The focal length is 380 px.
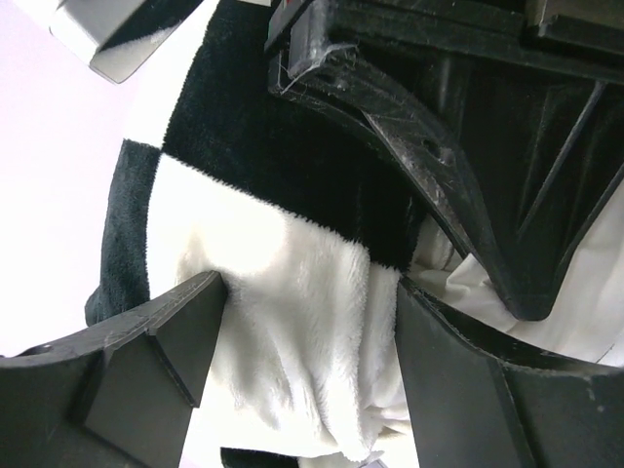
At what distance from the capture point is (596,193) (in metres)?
0.109

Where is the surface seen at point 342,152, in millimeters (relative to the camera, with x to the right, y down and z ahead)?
(9, -28, 123)

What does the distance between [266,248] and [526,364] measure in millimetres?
89

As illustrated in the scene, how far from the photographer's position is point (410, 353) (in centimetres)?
11.5

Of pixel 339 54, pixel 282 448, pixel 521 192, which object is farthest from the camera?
pixel 282 448

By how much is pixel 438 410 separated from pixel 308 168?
77mm

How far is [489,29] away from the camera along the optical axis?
0.076 meters

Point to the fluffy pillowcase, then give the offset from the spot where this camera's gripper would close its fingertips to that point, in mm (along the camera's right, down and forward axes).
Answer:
[293, 293], offset (-3, 3, -14)

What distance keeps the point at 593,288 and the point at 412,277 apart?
0.224 feet

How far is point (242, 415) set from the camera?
0.147 meters

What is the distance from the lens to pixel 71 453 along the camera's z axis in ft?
0.218

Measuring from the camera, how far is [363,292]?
132 millimetres

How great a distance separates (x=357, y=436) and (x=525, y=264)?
0.278ft

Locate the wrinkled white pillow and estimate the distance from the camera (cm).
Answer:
(604, 264), 13.6 cm

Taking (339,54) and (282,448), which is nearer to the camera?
(339,54)

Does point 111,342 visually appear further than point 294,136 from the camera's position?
No

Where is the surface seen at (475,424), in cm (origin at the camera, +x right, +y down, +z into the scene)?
(3.0, 3.4, 6.9)

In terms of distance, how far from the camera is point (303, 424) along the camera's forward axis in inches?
5.59

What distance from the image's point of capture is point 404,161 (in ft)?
0.348
